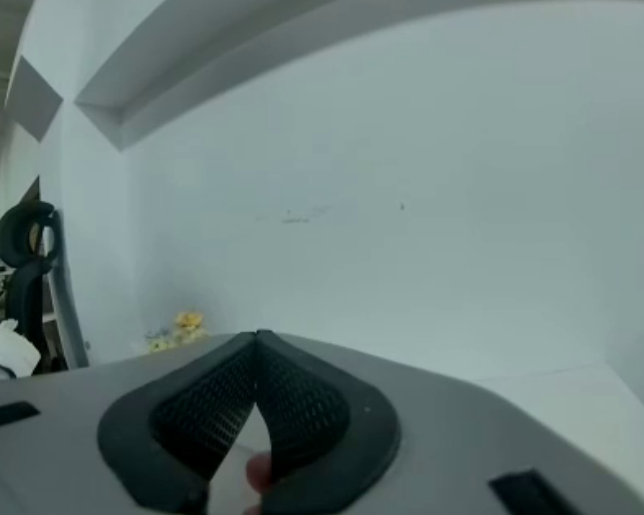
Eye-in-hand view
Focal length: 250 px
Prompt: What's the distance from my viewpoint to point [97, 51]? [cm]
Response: 30.3

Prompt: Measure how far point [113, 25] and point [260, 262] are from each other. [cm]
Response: 65.1

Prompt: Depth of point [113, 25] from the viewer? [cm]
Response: 27.0

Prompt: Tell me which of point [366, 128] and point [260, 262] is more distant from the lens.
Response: point [260, 262]

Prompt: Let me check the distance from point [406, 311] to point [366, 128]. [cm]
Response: 28.5

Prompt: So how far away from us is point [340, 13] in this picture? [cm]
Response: 30.6

